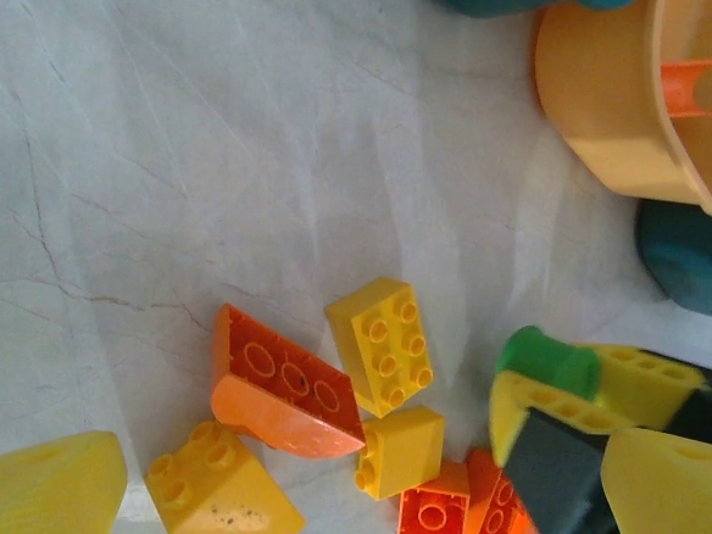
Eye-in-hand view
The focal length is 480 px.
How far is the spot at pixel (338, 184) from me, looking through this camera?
roughly 19 cm
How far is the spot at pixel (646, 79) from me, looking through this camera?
roughly 19 cm
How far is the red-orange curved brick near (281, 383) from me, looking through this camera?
roughly 16 cm
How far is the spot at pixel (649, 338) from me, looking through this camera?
roughly 38 cm
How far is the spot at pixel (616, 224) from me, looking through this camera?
roughly 32 cm
